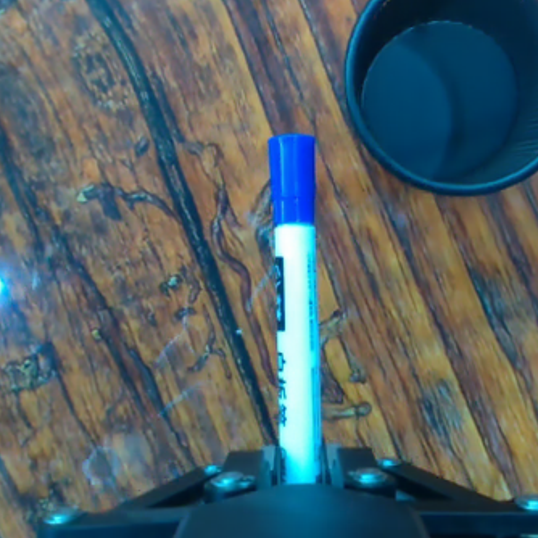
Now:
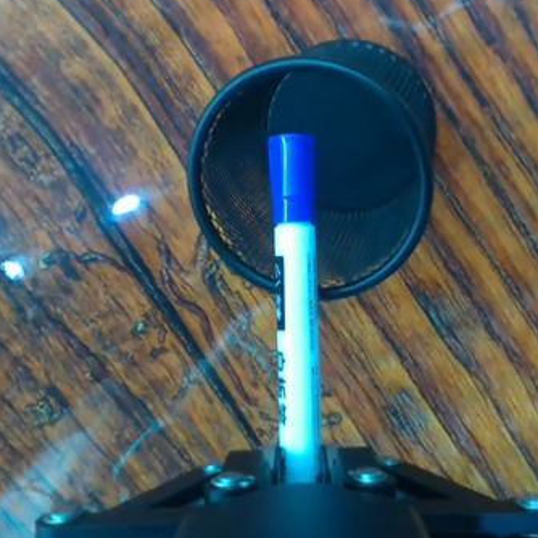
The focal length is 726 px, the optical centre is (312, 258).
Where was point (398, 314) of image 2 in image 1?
[452, 297]
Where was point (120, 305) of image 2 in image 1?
[156, 253]
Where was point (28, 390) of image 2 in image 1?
[16, 344]
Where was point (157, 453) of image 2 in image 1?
[150, 436]
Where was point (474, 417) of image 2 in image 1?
[511, 420]
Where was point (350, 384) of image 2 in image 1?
[387, 370]
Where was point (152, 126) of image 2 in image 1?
[243, 69]
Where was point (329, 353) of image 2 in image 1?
[372, 333]
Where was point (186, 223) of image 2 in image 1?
[253, 172]
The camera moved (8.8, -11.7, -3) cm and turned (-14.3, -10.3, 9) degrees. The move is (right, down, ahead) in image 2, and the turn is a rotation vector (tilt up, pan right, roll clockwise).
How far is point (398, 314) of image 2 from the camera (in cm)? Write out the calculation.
In image 1: (452, 297)
Lens distortion: small
Without the rotation = (452, 297) rotated by (14.3, 10.3, -9) degrees = (589, 76)
Disparity in y = 76 - 314 = -238 px
Pixels from centre = 76 - 258 = -182 px
Depth = (focal length * move down - pixels from centre * move ahead) / disparity = (726 * (-11.7) - (-182) * (-3)) / (-238) = (-8494.2 - 546) / (-238) = -9040.2 / (-238) = 38.0 cm
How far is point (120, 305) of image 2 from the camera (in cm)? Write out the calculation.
In image 1: (156, 253)
Lens distortion: small
Without the rotation = (156, 253) rotated by (14.3, 10.3, -9) degrees = (273, 85)
Disparity in y = 85 - 305 = -220 px
Pixels from centre = 85 - 258 = -173 px
Depth = (focal length * move down - pixels from centre * move ahead) / disparity = (726 * (-11.7) - (-173) * (-3)) / (-220) = (-8494.2 - 519) / (-220) = -9013.2 / (-220) = 41.0 cm
